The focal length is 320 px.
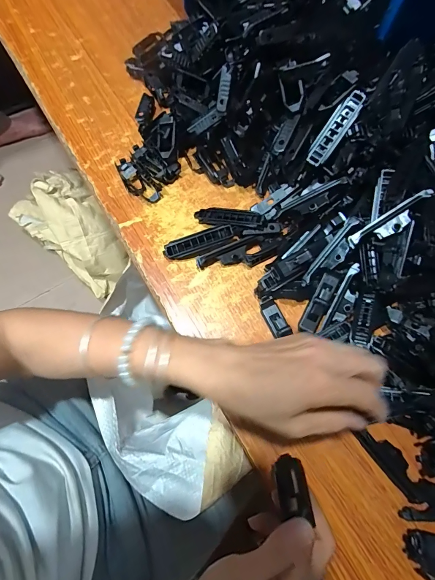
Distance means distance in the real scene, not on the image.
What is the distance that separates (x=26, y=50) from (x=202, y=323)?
1.406ft

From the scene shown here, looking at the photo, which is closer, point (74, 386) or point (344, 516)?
point (344, 516)

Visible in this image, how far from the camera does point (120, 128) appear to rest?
0.40m

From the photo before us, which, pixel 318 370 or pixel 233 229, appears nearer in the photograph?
pixel 318 370

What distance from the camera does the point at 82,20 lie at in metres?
0.44

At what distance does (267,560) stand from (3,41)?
63.7cm

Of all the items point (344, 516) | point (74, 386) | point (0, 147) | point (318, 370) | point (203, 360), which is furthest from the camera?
point (0, 147)

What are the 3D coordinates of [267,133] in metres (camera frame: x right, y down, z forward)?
(0.056, -0.176, 0.361)

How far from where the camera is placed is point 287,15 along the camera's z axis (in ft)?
0.99

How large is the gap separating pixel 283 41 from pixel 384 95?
4.39 inches

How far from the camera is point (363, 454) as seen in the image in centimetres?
30.3

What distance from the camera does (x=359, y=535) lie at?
285 mm

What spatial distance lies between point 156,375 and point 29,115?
1.14 m

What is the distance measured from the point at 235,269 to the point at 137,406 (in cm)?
25.3

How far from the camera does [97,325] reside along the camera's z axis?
0.28m

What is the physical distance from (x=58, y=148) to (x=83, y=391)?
95.9cm

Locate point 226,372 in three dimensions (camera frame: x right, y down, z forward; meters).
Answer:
(0.006, 0.059, 0.233)

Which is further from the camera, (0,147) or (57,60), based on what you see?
(0,147)

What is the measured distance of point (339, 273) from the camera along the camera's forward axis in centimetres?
32.6

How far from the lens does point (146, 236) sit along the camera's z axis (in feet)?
1.19

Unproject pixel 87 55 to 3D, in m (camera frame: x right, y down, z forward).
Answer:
(-0.174, -0.314, 0.431)

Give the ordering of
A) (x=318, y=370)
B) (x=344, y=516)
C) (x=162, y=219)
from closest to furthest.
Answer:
(x=318, y=370)
(x=344, y=516)
(x=162, y=219)

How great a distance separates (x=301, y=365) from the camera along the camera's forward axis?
0.21 metres
